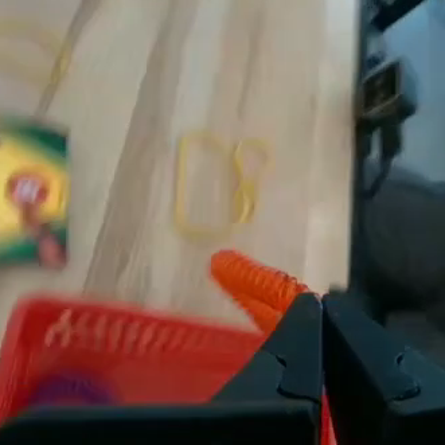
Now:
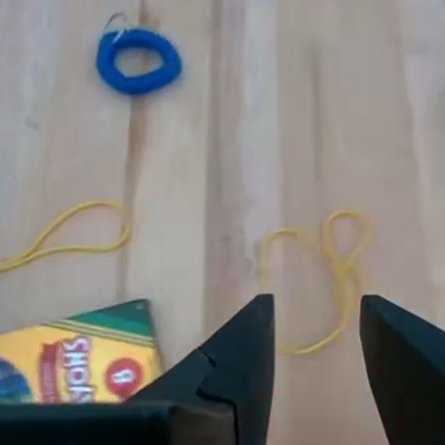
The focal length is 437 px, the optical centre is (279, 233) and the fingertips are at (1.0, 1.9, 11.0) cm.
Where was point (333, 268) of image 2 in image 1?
[239, 181]
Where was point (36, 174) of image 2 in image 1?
out of view
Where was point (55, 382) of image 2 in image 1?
out of view
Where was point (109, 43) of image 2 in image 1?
out of view
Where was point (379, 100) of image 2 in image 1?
[297, 77]
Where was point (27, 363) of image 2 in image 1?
out of view
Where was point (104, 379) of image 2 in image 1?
[6, 187]
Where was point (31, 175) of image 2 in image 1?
out of view
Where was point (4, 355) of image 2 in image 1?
out of view
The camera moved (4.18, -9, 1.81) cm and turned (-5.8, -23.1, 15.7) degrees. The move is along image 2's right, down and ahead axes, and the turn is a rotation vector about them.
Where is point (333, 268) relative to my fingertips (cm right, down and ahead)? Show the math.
In image 1: (239, 181)
Lens distortion: small
With the camera's turn undone = (239, 181) rotated by (5.8, 23.1, -15.7) degrees = (398, 121)
Disparity in y = 121 - 268 = -147 px
Pixels from centre = 121 - 233 = -112 px
Depth = (focal length * move down - pixels from centre * move ahead) / disparity = (437 * (-9) - (-112) * 1.81) / (-147) = (-3933 - (-202.72)) / (-147) = -3730.28 / (-147) = 25.4 cm
Right of the camera = (x - centre x) * depth / focal length = (333 - 279) * 25.4 / 437 = 3.1 cm
Down from the camera = (y - centre y) * depth / focal length = (268 - 233) * 25.4 / 437 = 2.0 cm
From the fingertips = (right, down, depth) - fingertips = (3.1, 2.0, 25.4) - (1.0, 1.9, 11.0) = (2.1, 0.1, 14.4) cm
Between the fingers? no
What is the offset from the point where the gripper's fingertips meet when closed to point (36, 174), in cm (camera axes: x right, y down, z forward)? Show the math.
In image 1: out of view, so can't triangulate
Depth ≈ 24.3 cm
Right of the camera = (x - centre x) * depth / focal length = (36 - 279) * 24.3 / 437 = -13.5 cm
Down from the camera = (y - centre y) * depth / focal length = (174 - 233) * 24.3 / 437 = -3.3 cm
From the fingertips = (right, down, depth) - fingertips = (-13.5, -3.3, 24.3) - (1.0, 1.9, 11.0) = (-14.5, -5.2, 13.3) cm
Between the fingers? no
